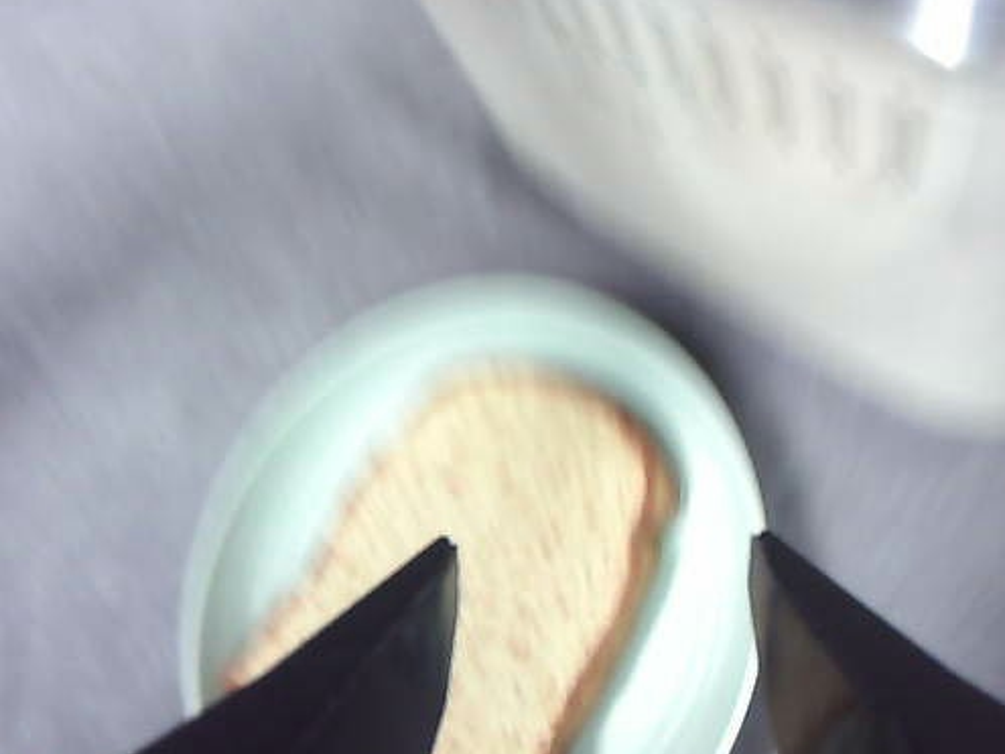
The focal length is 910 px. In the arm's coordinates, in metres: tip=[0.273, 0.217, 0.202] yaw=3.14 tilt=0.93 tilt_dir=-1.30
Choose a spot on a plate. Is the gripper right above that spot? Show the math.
Plate: pixel (652, 748)
Going straight down, the gripper lands at: (798, 728)
Error right in the picture ≈ -0.044 m
Error up in the picture ≈ -0.005 m
Picture right, in the arm's axes = (cos(yaw), sin(yaw)) = (cos(3.14), sin(3.14)) = (-1.000, 0.002)
Picture up, in the arm's axes = (-sin(yaw), cos(yaw)) = (-0.002, -1.000)
Move = error right × picture right + error up × picture up = -0.044 × (-1.000, 0.002) + (-0.005) × (-0.002, -1.000) = (0.044, 0.005) m
Goal = tip + move = (0.273, 0.217) + (0.044, 0.005) = (0.317, 0.222) m
Distance to move = √(0.044² + 0.005²) = 0.044 m
Lined up (within 0.02 m)? 0.044 ≥ 0.02, so no
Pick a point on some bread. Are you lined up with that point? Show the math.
Bread: pixel (553, 494)
Going straight down, the gripper lands at: (798, 728)
Error right in the picture ≈ -0.068 m
Error up in the picture ≈ 0.069 m
Picture right, in the arm's axes = (cos(yaw), sin(yaw)) = (cos(3.14), sin(3.14)) = (-1.000, 0.002)
Picture up, in the arm's axes = (-sin(yaw), cos(yaw)) = (-0.002, -1.000)
Move = error right × picture right + error up × picture up = -0.068 × (-1.000, 0.002) + 0.069 × (-0.002, -1.000) = (0.068, -0.069) m
Goal = tip + move = (0.273, 0.217) + (0.068, -0.069) = (0.341, 0.148) m
Distance to move = √(0.068² + (-0.069)²) = 0.097 m
Lined up (within 0.02 m)? 0.097 ≥ 0.02, so no
